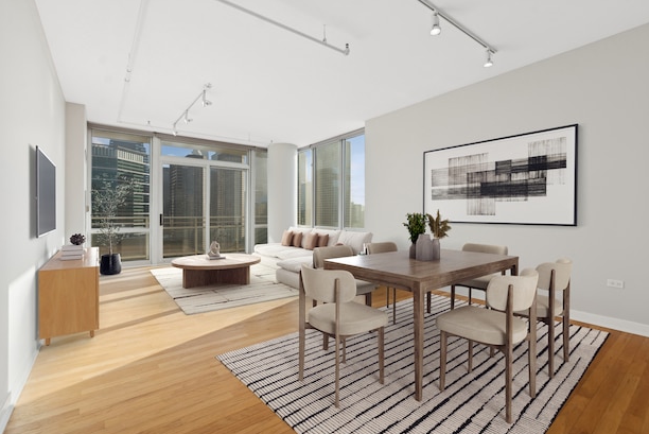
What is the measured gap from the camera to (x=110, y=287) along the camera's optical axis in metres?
5.00

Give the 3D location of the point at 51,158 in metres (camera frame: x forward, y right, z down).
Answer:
(3.74, -3.08, -0.66)

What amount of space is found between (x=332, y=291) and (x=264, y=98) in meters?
3.79

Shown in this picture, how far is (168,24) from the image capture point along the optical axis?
3.03 m

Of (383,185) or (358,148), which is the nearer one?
(383,185)

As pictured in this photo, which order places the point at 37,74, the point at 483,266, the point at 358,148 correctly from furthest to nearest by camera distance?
1. the point at 358,148
2. the point at 37,74
3. the point at 483,266

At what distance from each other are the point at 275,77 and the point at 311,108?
1.27 meters

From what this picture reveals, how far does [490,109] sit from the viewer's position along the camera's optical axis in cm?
414

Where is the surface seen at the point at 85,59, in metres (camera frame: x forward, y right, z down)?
(3.75, -2.71, -1.78)

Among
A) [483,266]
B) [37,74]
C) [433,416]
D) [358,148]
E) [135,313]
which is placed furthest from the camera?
[358,148]

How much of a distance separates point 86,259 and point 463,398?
12.1 feet

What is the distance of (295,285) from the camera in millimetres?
4846

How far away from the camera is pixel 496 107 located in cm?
408

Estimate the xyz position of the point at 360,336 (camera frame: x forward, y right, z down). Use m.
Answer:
(3.05, 0.33, 1.12)

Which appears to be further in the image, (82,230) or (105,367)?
(82,230)

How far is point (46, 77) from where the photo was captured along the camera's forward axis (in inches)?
136

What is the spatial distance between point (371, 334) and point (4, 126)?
308 cm

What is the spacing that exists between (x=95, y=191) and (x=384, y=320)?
6.64 m

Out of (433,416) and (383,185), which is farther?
(383,185)

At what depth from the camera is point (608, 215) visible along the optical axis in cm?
323

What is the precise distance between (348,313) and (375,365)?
1.93 feet

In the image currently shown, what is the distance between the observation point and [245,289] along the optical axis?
4.82 metres

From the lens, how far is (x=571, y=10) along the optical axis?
9.09 feet
